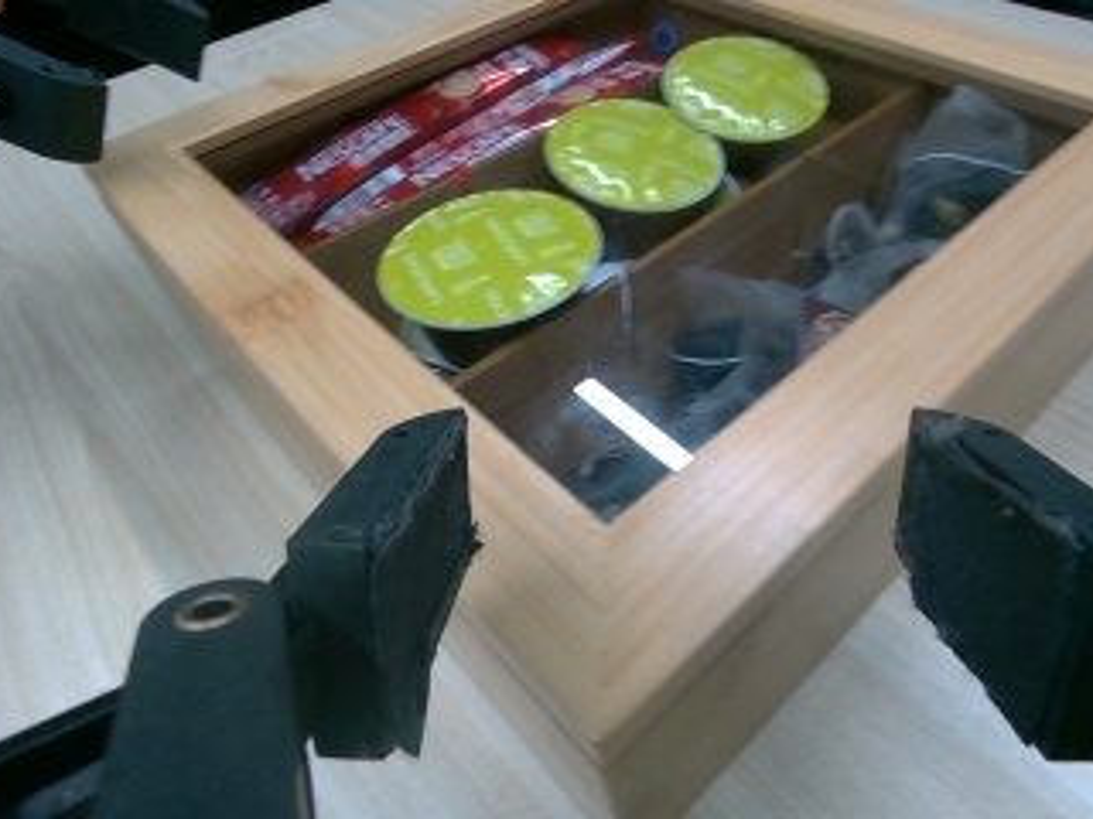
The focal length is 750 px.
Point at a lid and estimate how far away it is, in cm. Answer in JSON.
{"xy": [493, 257], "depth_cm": 17.4}
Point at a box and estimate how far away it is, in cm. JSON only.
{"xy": [650, 615], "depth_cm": 10.8}
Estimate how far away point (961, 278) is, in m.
0.153
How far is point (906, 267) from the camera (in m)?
0.189
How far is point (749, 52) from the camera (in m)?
0.250
